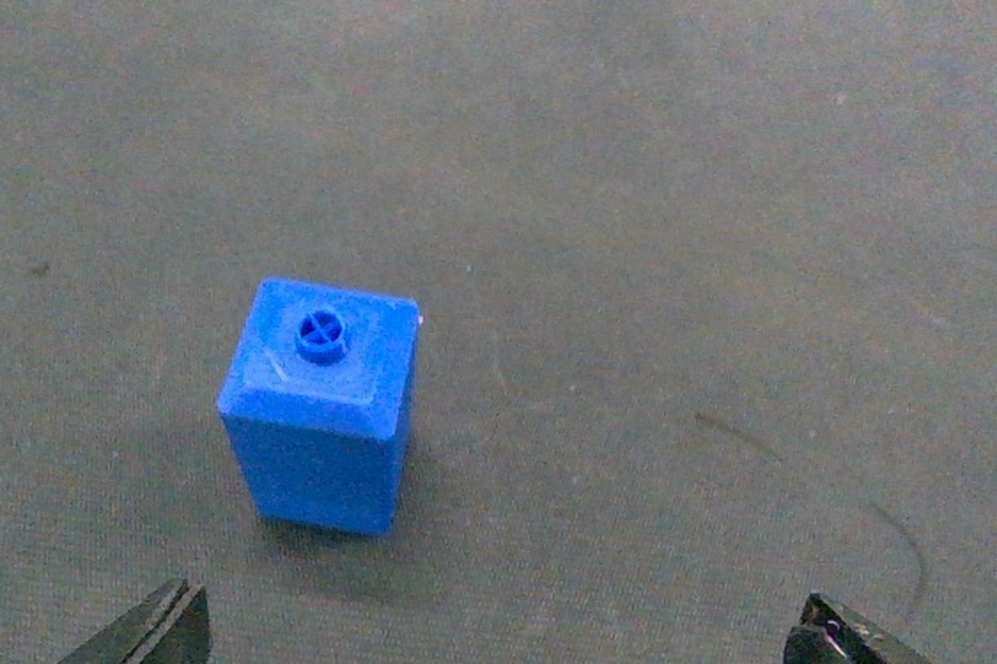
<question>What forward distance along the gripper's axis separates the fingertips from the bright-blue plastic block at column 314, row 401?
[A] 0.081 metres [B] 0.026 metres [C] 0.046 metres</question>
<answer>[A]</answer>
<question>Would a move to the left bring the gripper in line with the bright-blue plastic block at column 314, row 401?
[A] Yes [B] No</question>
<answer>[A]</answer>
